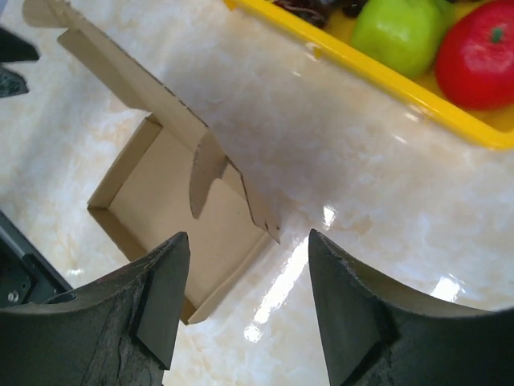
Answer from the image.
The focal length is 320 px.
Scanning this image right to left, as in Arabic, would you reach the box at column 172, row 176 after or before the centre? after
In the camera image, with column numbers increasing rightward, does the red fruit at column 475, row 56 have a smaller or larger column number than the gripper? larger
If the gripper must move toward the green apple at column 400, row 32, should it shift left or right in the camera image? right
